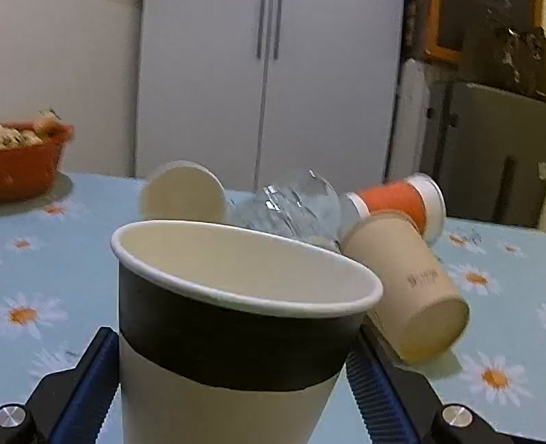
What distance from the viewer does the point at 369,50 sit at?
1.480 metres

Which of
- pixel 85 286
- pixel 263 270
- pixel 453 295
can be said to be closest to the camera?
pixel 263 270

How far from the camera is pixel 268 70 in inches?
60.13

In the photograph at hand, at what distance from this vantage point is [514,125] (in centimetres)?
103.5

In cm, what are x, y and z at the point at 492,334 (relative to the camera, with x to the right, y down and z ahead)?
(16.5, 8.2, 27.5)

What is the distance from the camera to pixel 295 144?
161.8cm

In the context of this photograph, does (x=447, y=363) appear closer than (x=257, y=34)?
Yes

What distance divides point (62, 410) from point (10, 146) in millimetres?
431

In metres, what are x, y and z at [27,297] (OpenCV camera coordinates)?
(-0.168, 0.052, 0.251)

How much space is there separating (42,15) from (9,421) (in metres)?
1.144

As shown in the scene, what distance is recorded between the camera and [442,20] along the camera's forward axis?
1176 millimetres

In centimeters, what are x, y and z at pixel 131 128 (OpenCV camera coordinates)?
(-57.9, -39.1, 164.5)

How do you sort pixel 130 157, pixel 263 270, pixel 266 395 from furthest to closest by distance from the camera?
pixel 130 157 > pixel 263 270 > pixel 266 395

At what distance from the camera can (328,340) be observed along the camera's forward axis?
88 millimetres

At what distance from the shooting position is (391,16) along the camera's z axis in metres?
1.429

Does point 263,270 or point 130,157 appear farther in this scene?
point 130,157

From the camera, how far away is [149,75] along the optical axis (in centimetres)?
155.1

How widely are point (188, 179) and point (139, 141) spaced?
141.9 cm

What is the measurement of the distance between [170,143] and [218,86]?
30.4 cm

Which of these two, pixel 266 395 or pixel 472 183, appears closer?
pixel 266 395

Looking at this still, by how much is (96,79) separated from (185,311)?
1418mm

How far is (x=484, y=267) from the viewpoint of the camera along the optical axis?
0.389m

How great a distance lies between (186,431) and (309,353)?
3.5cm
